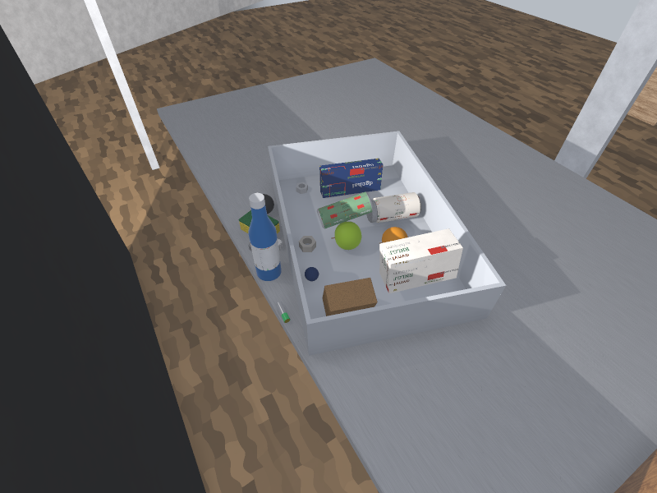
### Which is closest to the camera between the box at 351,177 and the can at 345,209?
Closer: the can

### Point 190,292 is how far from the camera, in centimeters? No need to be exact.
About 168cm from the camera.

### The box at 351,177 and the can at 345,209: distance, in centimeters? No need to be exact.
Roughly 20cm in a straight line.

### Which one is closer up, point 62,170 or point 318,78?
point 62,170

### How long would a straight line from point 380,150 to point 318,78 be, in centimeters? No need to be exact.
Looks like 71cm.

